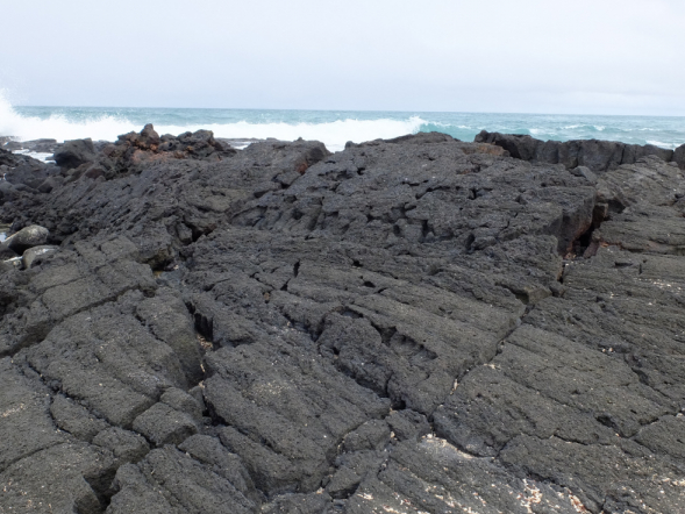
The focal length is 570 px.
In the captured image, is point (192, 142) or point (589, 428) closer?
point (589, 428)

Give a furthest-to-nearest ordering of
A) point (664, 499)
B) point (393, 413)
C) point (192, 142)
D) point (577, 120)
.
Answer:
point (577, 120) > point (192, 142) > point (393, 413) > point (664, 499)

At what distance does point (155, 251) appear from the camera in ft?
27.9

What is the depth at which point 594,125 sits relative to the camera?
54806mm

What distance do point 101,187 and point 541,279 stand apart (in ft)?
36.4

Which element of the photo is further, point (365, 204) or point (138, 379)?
point (365, 204)

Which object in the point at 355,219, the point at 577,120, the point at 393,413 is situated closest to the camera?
the point at 393,413

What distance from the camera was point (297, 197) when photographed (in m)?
9.45

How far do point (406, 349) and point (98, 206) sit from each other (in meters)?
9.87

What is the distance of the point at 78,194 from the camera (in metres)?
14.1

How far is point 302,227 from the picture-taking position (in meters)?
8.64

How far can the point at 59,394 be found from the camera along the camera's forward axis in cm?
470

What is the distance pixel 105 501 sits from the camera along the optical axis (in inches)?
150

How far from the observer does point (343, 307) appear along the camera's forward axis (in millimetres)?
5990

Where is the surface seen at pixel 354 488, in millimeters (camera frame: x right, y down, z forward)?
(80, 1625, 3931)

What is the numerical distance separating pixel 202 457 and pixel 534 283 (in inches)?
151

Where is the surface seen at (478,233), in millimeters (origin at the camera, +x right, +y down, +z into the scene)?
(1650, -285, 6987)

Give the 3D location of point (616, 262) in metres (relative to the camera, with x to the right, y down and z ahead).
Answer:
(3.03, 0.06, 6.39)

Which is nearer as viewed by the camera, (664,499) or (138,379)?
(664,499)

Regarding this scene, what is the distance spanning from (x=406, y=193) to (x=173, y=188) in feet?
16.2

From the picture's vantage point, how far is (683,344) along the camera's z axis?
5.04 metres

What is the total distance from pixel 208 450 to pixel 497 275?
3.67 m

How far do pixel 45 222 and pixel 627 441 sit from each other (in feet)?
44.1
